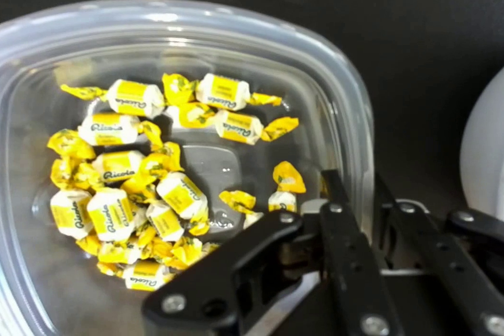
[INFO] longest side of the candy: 2.8 centimetres
[INFO] the candy depth (from camera): 17.7 centimetres
